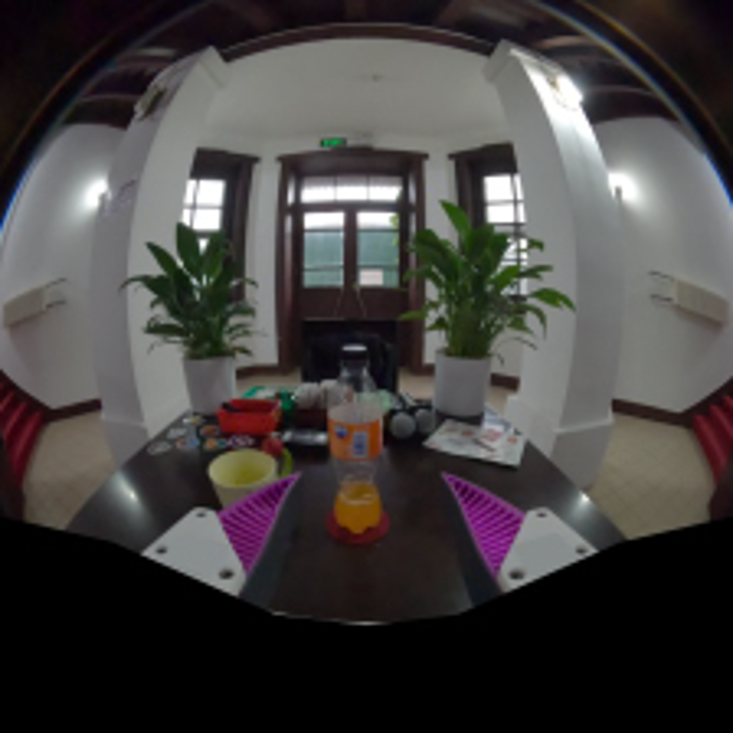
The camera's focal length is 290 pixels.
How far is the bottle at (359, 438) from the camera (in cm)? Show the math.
Actual size ≈ 5.3 cm
Opposite edges: (332, 438), (381, 438)
Size in pixels = 381 - 332 = 49 px
Distance = focal length × actual size / size in pixels = 290 × 5.3 / 49 = 31.4 cm
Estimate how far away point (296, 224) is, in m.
3.407
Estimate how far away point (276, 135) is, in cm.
261.7
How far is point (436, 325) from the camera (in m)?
0.727
